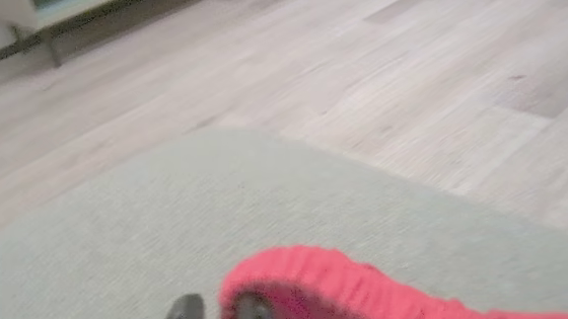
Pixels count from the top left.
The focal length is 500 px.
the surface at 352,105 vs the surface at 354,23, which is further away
surface at 354,23
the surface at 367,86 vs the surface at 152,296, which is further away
surface at 367,86
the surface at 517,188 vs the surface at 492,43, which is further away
surface at 492,43
